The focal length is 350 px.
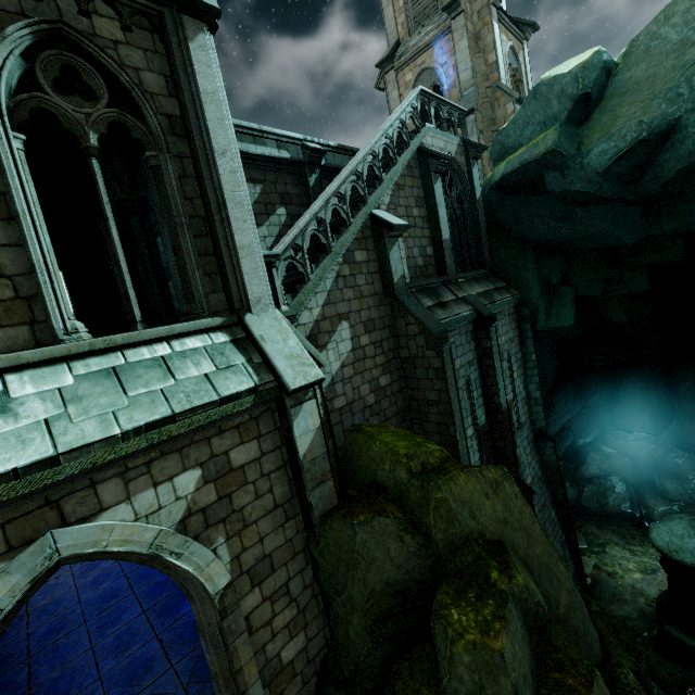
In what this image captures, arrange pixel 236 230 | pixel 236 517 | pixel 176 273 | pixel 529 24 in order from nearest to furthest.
pixel 236 517, pixel 236 230, pixel 176 273, pixel 529 24

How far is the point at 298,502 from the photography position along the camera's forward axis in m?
6.32

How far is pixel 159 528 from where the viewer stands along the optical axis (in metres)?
4.69

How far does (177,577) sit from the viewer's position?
497 centimetres

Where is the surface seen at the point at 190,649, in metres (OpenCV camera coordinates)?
(-3.71, 7.15, 8.21)

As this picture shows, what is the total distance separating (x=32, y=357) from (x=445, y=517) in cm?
621

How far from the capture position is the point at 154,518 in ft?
15.5

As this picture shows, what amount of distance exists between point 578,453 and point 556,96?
1997 cm

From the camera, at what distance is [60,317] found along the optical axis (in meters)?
4.67

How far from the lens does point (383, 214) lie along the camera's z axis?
10078 mm

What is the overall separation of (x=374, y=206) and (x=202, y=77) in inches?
207

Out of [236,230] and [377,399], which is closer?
[236,230]

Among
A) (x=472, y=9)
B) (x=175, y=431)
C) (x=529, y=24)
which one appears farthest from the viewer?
(x=529, y=24)

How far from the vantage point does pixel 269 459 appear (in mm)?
5973

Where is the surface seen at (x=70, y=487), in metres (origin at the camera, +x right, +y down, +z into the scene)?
(-3.30, 1.66, 4.13)

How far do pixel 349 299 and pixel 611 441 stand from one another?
798 inches

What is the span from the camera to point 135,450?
175 inches

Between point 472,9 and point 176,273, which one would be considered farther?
point 472,9

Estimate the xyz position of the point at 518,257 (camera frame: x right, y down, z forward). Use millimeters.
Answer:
(6952, -3642, 14125)

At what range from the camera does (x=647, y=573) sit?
16.1 meters

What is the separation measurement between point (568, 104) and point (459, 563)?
1141cm

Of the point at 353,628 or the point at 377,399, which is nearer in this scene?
the point at 353,628

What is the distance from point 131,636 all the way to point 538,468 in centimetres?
1530
